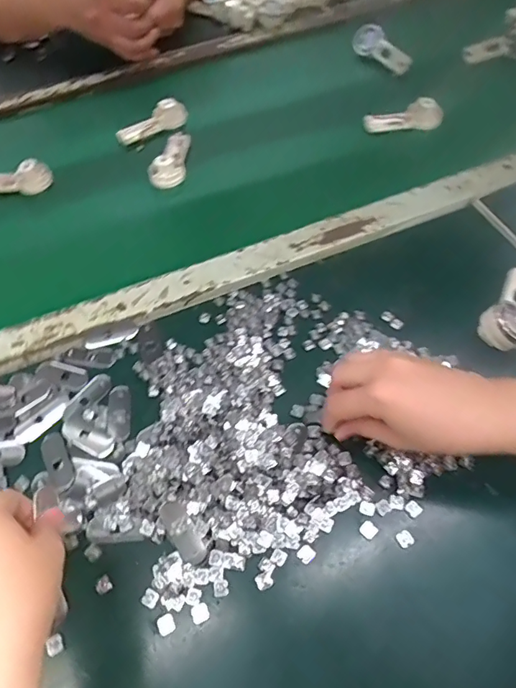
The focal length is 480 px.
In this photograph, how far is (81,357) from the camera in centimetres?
43.9

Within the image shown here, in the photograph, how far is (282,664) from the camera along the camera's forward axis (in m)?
0.31

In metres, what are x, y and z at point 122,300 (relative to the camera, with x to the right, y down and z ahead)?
(-0.134, -0.043, 0.471)

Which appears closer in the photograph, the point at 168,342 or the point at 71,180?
the point at 168,342

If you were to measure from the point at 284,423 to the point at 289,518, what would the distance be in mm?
78

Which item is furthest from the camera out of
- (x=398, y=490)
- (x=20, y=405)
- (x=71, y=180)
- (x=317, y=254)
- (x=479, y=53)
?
(x=479, y=53)

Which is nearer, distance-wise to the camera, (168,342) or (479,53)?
(168,342)

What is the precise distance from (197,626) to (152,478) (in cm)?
10.8

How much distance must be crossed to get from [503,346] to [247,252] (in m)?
0.26

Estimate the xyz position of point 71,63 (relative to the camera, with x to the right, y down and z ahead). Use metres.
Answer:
(-0.327, -0.491, 0.834)

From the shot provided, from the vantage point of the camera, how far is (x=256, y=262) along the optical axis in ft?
1.61

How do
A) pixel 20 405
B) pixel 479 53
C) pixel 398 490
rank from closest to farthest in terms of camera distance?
1. pixel 398 490
2. pixel 20 405
3. pixel 479 53

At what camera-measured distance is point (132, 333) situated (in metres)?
0.45

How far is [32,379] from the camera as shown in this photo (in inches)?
16.69

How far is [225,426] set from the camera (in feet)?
1.27

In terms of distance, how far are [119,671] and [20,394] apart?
23.3 centimetres

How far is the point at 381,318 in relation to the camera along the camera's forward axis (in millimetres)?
445

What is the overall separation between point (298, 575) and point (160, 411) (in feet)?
0.55

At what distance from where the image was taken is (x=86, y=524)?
0.36m

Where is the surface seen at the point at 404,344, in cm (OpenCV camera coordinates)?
(13.0, 0.0, 42.4)

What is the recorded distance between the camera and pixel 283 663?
30.8cm

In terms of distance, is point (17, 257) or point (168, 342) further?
point (17, 257)

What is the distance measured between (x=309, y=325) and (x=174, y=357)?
128 mm
